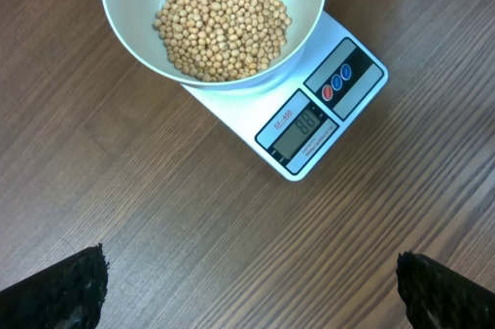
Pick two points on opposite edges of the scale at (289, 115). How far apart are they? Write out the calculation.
True size ≈ 15.1 cm
Edges: (239, 136), (340, 24)
Size in the image = √((340 - 239)² + (136 - 24)²) = 151 px
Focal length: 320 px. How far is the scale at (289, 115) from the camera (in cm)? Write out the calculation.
Depth = focal length · true size / size in the image = 320 · 15.1 / 151 = 32.0 cm
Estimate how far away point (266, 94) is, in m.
0.30
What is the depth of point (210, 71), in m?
0.28
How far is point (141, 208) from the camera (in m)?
0.32
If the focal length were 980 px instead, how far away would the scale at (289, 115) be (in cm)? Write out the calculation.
Depth = focal length · true size / size in the image = 980 · 15.1 / 151 = 98.0 cm
